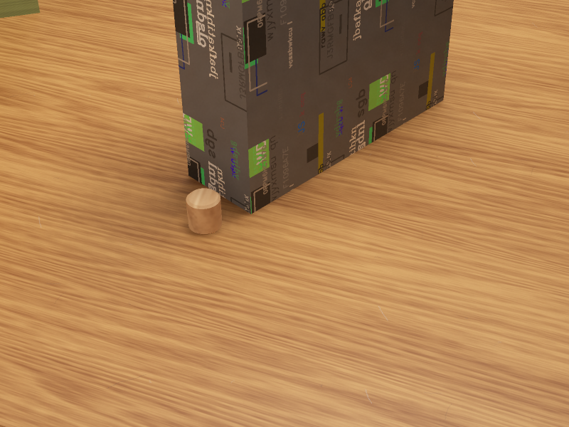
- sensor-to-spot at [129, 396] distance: 0.47 metres
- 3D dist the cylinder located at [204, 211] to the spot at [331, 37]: 0.13 metres
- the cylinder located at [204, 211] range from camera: 0.56 metres
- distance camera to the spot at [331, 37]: 0.56 metres
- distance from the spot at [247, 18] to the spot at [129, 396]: 0.21 metres
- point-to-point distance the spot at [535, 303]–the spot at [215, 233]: 0.19 metres
